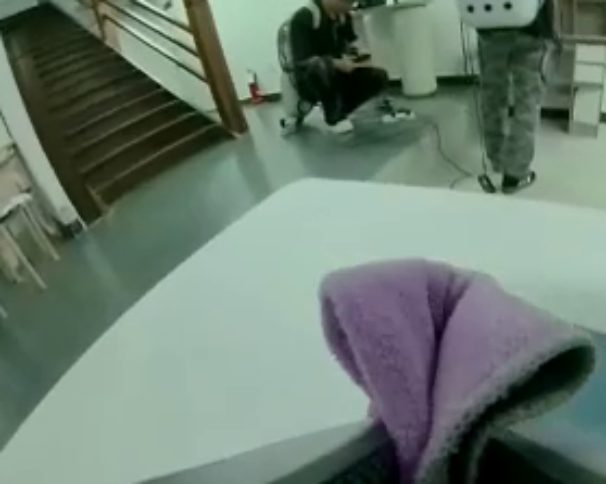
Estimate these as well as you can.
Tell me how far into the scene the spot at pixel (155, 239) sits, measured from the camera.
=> Estimated at 1.683 m.
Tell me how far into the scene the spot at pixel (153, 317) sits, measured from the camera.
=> Estimated at 0.372 m.
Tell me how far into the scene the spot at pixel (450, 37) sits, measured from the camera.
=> Estimated at 2.247 m.
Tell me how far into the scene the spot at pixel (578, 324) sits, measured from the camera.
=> Estimated at 0.168 m.
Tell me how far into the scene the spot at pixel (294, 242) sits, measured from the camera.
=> Estimated at 0.394 m.
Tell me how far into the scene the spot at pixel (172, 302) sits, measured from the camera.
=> Estimated at 0.382 m.
